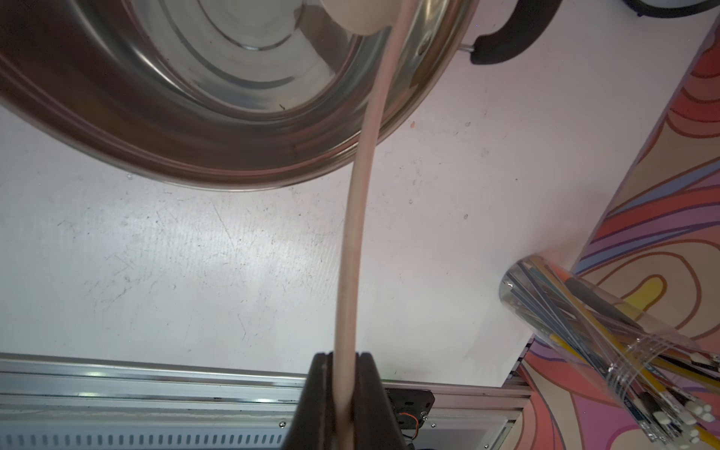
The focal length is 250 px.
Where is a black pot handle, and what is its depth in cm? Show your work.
Pixel: (496, 47)
Opposite edges: (507, 21), (529, 45)
Span in pixels = sqrt((529 - 507)^2 + (45 - 21)^2) = 33 px
Actual span: about 1.7 cm
Distance = focal length * actual span / span in pixels = 250 * 1.7 / 33 = 12.9 cm
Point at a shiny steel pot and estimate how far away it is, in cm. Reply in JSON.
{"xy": [216, 94], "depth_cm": 21.8}
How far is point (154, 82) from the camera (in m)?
0.194
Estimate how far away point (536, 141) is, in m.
0.294
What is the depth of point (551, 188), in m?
0.319
